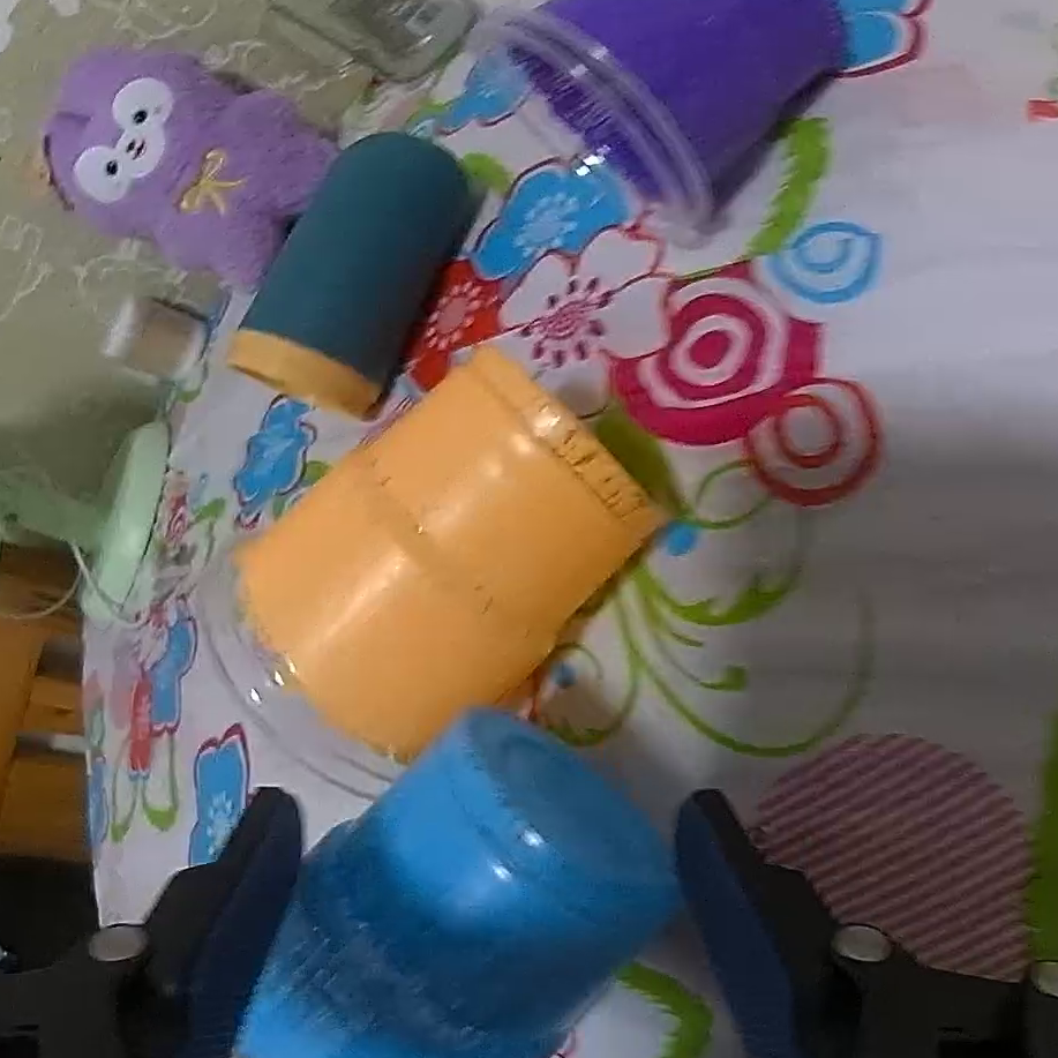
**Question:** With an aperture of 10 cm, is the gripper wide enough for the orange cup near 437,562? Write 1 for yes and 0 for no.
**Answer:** 1

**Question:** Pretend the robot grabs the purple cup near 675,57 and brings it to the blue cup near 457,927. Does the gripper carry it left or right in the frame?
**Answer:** Left

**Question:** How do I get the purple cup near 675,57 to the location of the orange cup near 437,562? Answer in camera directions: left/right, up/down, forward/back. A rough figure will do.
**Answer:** Left 5 cm, down 11 cm and forward 1 cm

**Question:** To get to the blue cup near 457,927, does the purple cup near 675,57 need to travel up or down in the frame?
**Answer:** Down

